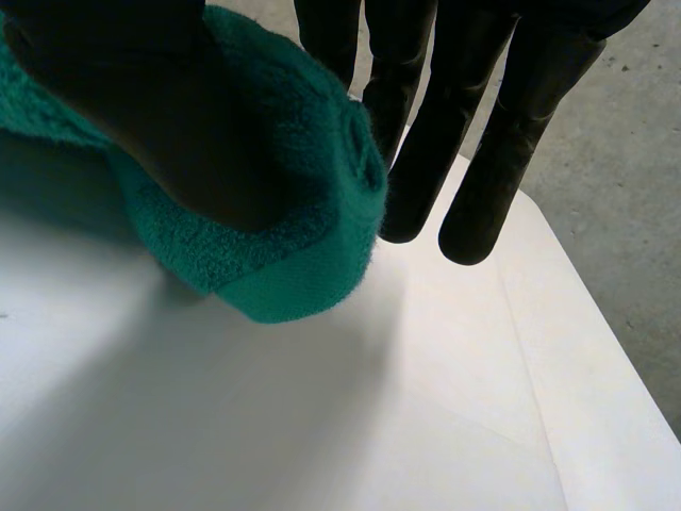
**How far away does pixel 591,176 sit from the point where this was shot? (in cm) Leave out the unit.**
64.8

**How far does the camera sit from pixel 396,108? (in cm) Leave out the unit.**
14.8

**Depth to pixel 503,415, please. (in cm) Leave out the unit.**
20.4

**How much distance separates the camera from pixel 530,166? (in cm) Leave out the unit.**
65.8

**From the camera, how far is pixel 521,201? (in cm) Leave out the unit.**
58.6

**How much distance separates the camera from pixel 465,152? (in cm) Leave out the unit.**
66.2

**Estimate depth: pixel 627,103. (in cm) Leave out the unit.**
59.2

